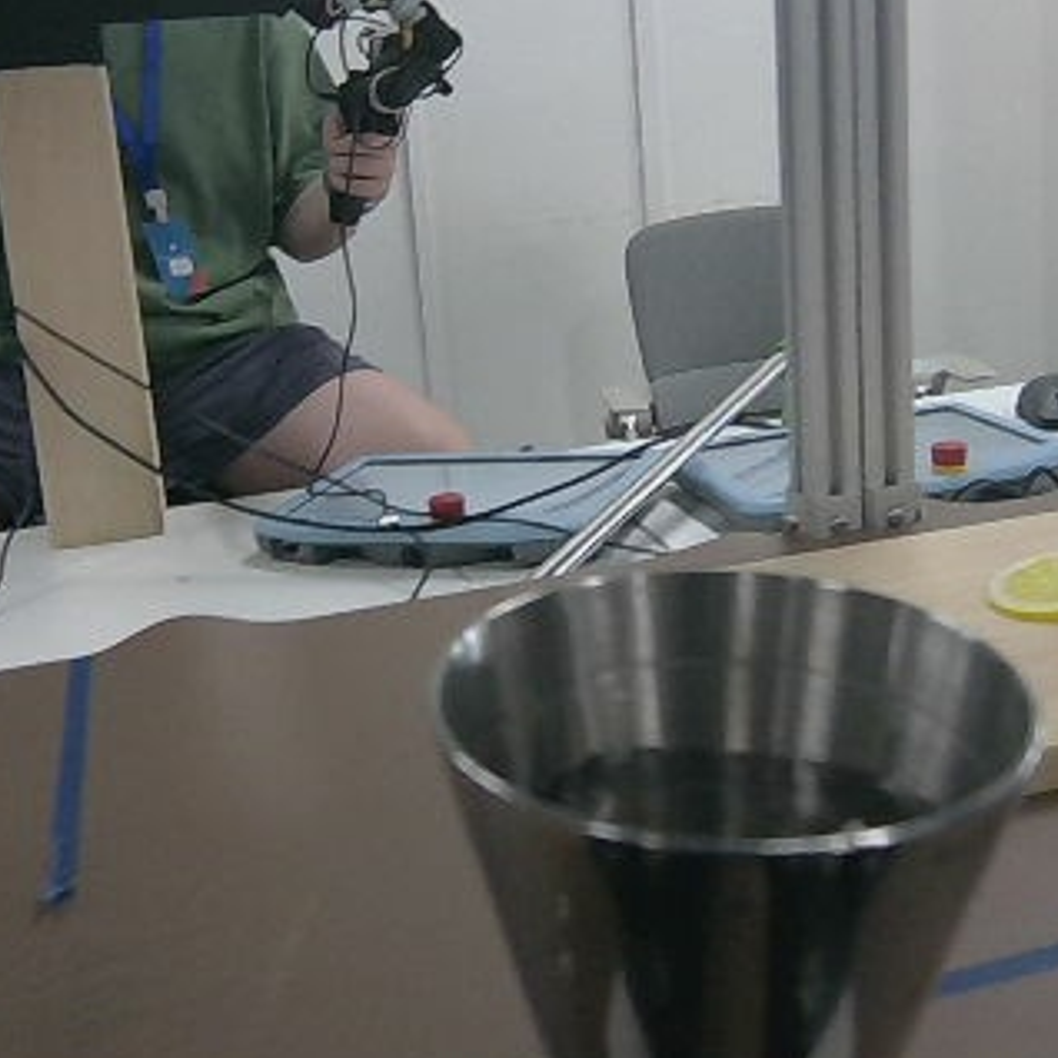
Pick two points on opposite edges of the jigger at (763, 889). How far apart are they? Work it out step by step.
True size ≈ 5.6 cm
Opposite edges: (490, 889), (976, 889)
Size in pixels = 976 − 490 = 486 px
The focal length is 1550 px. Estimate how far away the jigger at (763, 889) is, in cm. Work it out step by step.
Distance = focal length × true size / size in pixels = 1550 × 5.6 / 486 = 17.9 cm
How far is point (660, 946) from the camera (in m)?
0.168
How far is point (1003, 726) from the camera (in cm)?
19.2
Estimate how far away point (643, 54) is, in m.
2.715
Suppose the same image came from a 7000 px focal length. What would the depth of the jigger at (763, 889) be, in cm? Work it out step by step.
Distance = focal length × true size / size in pixels = 7000 × 5.6 / 486 = 80.7 cm
